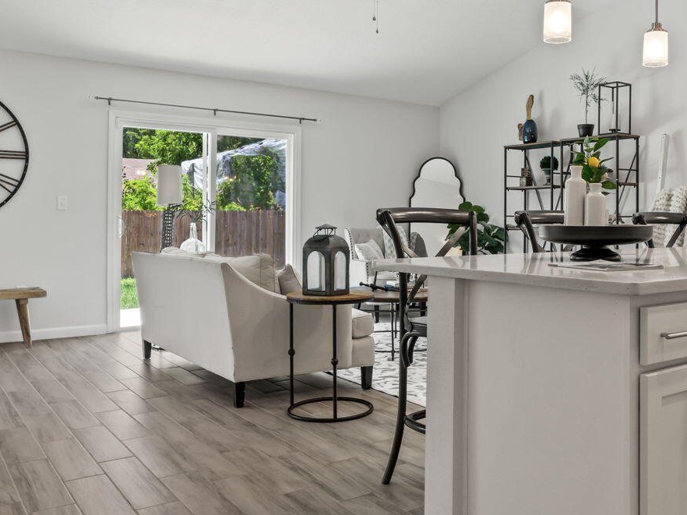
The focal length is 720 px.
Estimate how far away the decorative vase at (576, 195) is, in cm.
227.0
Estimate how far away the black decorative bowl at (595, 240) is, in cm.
217.8
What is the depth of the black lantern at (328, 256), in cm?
392.6
